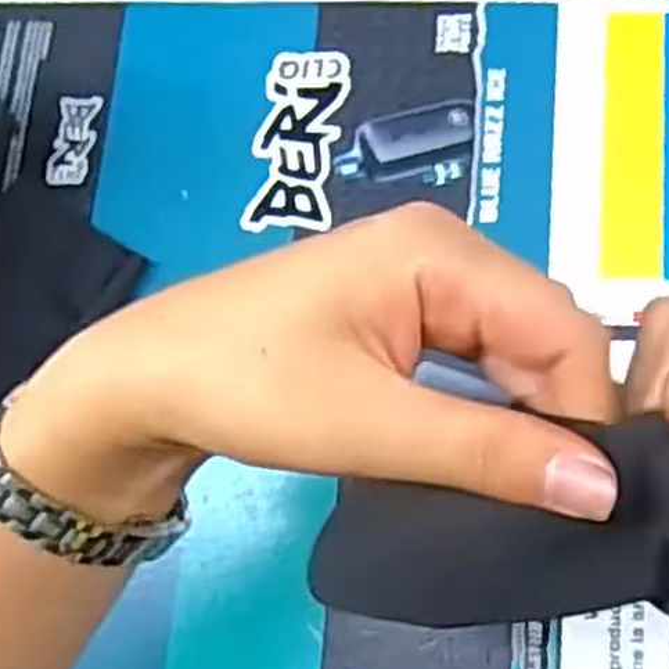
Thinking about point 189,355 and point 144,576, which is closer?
point 189,355

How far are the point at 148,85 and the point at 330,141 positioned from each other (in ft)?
0.299

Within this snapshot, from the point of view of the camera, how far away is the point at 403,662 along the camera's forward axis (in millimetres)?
399

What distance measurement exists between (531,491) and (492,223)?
0.225 m

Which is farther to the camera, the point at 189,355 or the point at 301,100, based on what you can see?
the point at 301,100

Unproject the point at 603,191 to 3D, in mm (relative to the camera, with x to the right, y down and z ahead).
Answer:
(116, -62, 422)

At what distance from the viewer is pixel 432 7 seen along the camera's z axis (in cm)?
45.6

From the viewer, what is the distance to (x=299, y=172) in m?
0.455

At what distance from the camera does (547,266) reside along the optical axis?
0.420 meters

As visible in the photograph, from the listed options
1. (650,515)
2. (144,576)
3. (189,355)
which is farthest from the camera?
(144,576)

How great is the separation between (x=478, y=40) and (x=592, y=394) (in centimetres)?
26.4

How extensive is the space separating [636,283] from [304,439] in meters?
0.226

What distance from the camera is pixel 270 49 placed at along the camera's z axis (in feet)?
1.545

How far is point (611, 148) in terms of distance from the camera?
423 mm

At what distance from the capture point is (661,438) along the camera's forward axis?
0.702ft

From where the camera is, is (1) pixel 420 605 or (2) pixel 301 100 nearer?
(1) pixel 420 605

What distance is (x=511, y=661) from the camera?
0.387 meters

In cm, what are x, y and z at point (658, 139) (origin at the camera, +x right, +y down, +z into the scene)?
(14.0, -8.5, 41.7)

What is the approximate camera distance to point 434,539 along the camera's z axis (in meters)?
0.253

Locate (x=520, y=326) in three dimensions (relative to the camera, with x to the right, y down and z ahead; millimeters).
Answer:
(43, -2, 229)

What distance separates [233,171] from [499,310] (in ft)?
0.839

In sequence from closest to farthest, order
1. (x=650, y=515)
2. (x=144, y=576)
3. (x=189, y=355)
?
1. (x=650, y=515)
2. (x=189, y=355)
3. (x=144, y=576)

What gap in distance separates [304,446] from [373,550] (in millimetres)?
42
